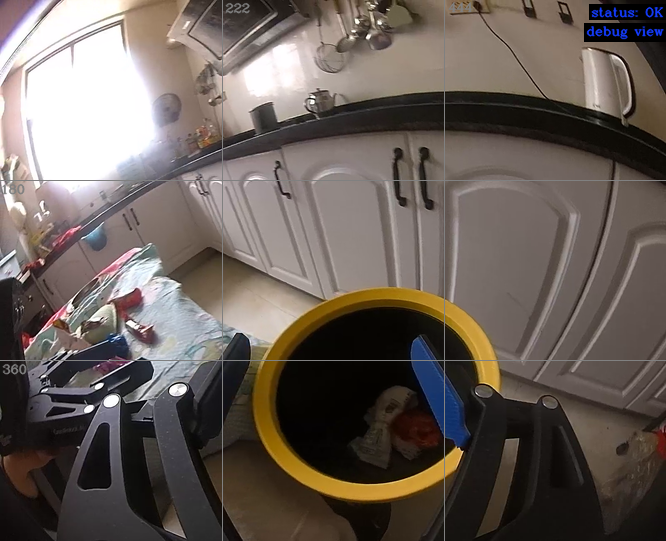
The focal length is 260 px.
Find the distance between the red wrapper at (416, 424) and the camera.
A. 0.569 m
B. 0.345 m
B. 0.345 m
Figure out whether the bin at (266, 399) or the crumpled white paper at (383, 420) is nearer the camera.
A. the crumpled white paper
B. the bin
B. the bin
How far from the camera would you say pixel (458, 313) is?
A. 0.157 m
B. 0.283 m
B. 0.283 m
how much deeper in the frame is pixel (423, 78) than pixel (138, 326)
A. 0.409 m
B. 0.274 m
A. 0.409 m
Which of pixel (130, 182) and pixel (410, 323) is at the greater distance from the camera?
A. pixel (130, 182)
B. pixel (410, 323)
A. pixel (130, 182)
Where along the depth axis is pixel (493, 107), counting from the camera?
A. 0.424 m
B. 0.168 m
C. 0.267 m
C. 0.267 m
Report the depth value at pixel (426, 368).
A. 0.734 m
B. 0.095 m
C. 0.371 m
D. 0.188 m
B. 0.095 m
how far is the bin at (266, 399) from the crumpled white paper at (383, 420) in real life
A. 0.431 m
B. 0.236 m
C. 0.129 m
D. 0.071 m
B. 0.236 m
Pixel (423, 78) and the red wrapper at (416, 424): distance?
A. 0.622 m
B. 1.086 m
B. 1.086 m
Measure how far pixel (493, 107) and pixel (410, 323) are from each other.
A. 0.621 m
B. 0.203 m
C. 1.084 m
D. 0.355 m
D. 0.355 m
